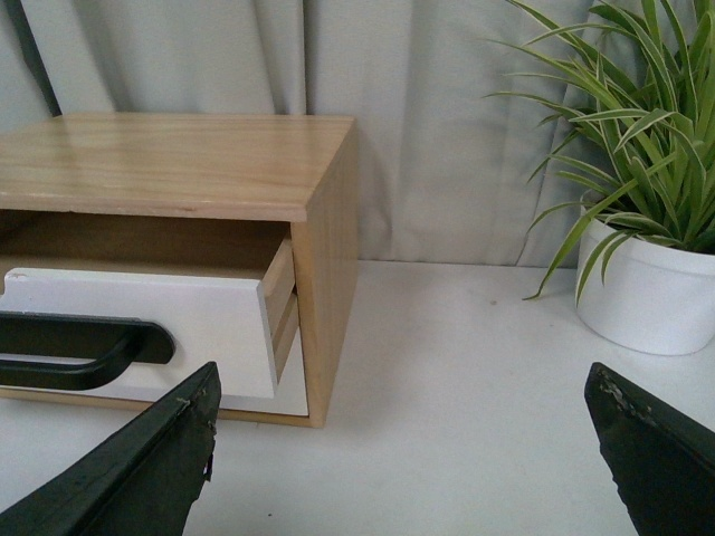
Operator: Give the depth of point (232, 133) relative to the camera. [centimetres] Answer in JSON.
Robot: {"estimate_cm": 44.1}
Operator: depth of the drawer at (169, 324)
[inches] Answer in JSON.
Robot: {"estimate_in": 9.4}
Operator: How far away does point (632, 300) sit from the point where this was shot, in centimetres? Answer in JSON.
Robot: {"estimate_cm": 44.5}
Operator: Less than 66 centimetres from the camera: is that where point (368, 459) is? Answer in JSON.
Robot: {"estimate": true}
